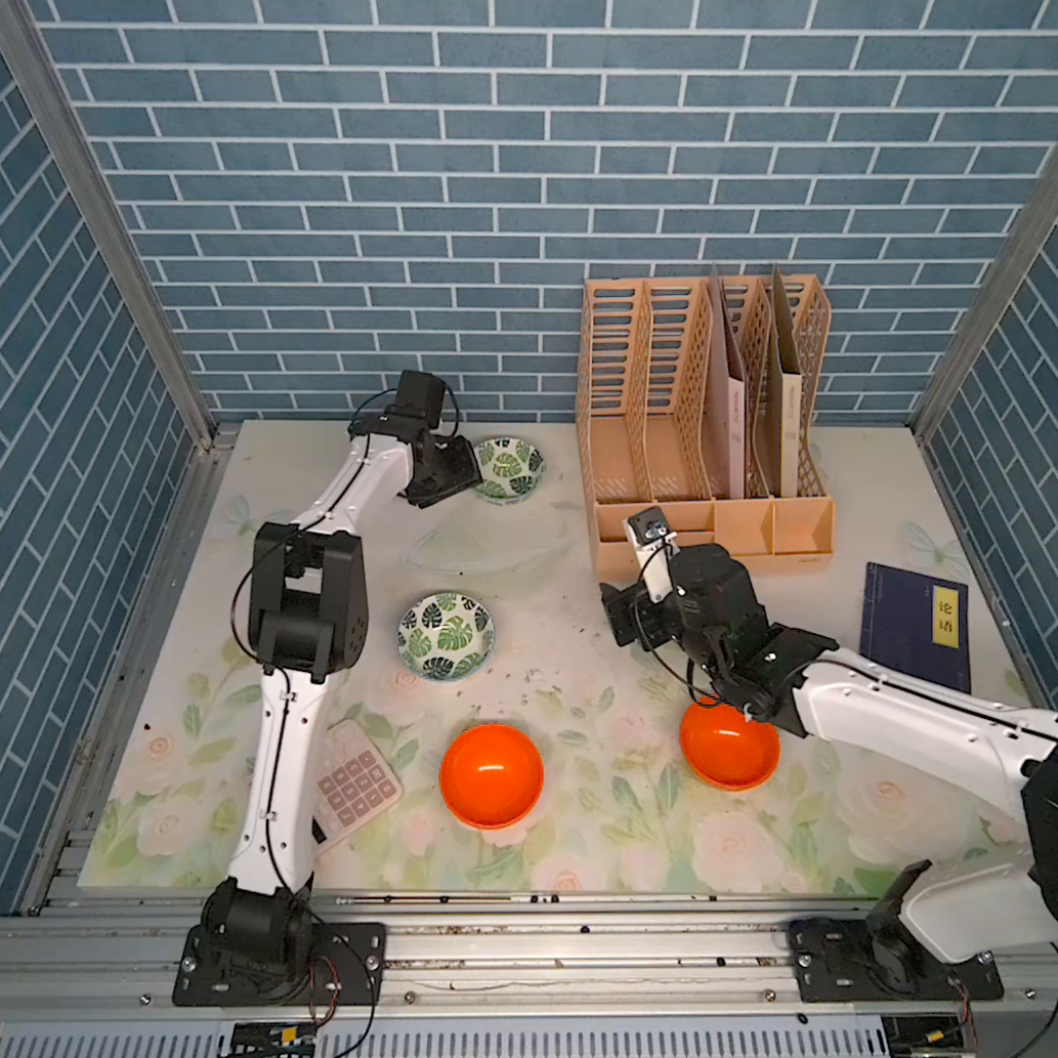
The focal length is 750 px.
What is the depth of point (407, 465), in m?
0.816
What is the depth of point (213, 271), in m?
1.045
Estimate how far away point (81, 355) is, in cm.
94.0
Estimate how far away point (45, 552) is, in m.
0.868
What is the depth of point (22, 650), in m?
0.827
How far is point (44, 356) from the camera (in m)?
0.861
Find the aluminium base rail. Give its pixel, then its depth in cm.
(38, 1022), 72.7 cm
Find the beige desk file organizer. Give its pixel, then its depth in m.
(686, 388), 1.171 m
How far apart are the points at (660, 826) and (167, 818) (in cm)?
55.2
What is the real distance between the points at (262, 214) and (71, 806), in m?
0.766
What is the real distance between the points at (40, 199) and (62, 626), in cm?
50.1
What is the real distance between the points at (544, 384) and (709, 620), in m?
0.622
